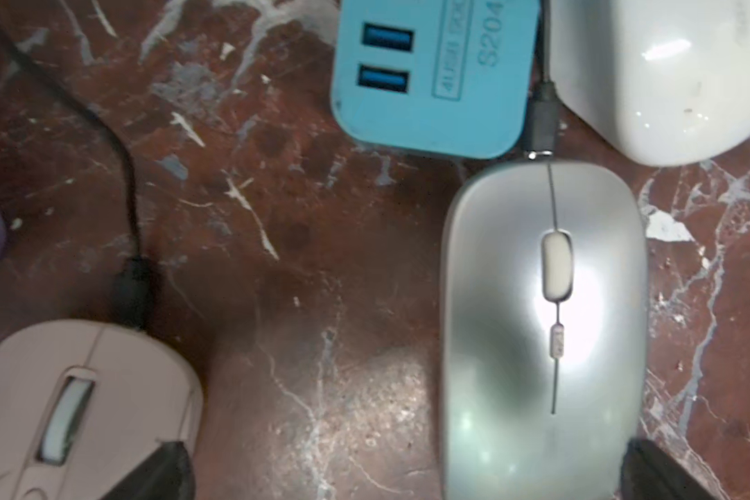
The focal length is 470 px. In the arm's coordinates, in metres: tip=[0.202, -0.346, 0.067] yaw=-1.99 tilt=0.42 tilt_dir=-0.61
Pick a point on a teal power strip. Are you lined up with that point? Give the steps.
Teal power strip: pixel (428, 23)
Where the gripper would land: (390, 356)
Offset right in the picture ≈ 0.008 m
Offset up in the picture ≈ 0.090 m
Picture right, in the arm's axes = (cos(yaw), sin(yaw)) = (cos(-1.99), sin(-1.99)) = (-0.407, -0.913)
Picture up, in the arm's axes = (-sin(yaw), cos(yaw)) = (0.913, -0.407)
Move = offset right × picture right + offset up × picture up = 0.008 × (-0.407, -0.913) + 0.090 × (0.913, -0.407) = (0.079, -0.044) m
Goal = tip + move = (0.202, -0.346) + (0.079, -0.044) = (0.281, -0.390) m
Distance to move = √(0.079² + (-0.044)²) = 0.090 m
Lined up (within 0.02 m)? 0.090 ≥ 0.02, so no
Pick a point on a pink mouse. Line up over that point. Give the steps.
Pink mouse: pixel (67, 436)
Where the gripper would land: (390, 356)
Offset right in the picture ≈ -0.084 m
Offset up in the picture ≈ -0.007 m
Picture right, in the arm's axes = (cos(yaw), sin(yaw)) = (cos(-1.99), sin(-1.99)) = (-0.407, -0.913)
Picture up, in the arm's axes = (-sin(yaw), cos(yaw)) = (0.913, -0.407)
Move = offset right × picture right + offset up × picture up = -0.084 × (-0.407, -0.913) + (-0.007) × (0.913, -0.407) = (0.028, 0.080) m
Goal = tip + move = (0.202, -0.346) + (0.028, 0.080) = (0.230, -0.266) m
Distance to move = √(0.028² + 0.080²) = 0.085 m
Already lined up (within 0.02 m)? 0.085 ≥ 0.02, so no
